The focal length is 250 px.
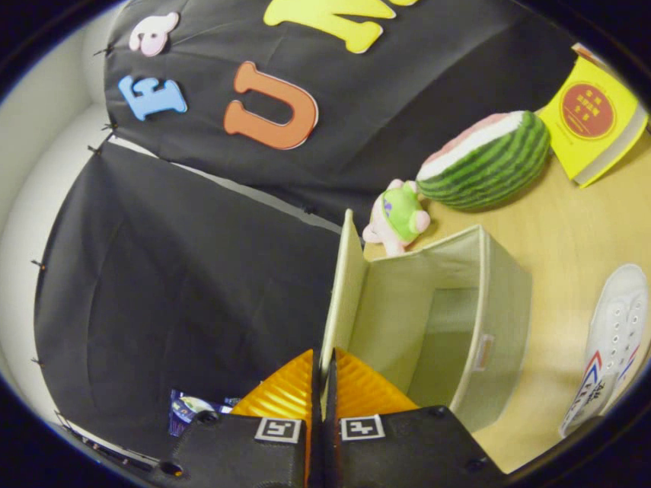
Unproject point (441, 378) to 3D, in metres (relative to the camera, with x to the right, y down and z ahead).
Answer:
(0.189, 0.248, 0.302)

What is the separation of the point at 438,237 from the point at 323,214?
67.6 cm

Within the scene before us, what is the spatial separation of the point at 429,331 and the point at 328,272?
0.745 m

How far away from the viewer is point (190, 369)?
2.326 ft

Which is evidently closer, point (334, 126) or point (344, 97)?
point (344, 97)

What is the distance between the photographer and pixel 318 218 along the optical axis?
1.187 metres

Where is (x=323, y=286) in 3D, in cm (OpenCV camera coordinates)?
(-1.0, 21.7, 107.5)

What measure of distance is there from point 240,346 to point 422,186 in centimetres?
90.3

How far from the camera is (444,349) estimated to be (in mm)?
331

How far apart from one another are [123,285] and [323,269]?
860 mm

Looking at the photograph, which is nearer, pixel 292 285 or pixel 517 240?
pixel 517 240

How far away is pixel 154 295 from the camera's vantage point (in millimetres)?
741

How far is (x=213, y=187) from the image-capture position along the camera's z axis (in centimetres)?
97.4

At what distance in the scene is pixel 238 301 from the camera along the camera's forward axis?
912mm

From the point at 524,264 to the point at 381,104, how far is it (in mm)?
537

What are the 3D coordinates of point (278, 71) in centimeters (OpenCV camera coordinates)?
(-12.2, -52.9, 48.1)

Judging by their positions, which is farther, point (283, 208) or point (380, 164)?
point (283, 208)

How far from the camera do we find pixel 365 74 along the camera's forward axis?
0.452 m

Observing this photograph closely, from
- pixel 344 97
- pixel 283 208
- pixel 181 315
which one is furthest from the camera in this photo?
pixel 283 208

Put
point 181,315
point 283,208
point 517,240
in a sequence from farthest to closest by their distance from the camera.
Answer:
point 283,208, point 181,315, point 517,240

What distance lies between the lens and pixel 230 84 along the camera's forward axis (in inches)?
21.32

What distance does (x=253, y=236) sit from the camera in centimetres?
100.1

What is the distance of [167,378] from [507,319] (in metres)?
1.022
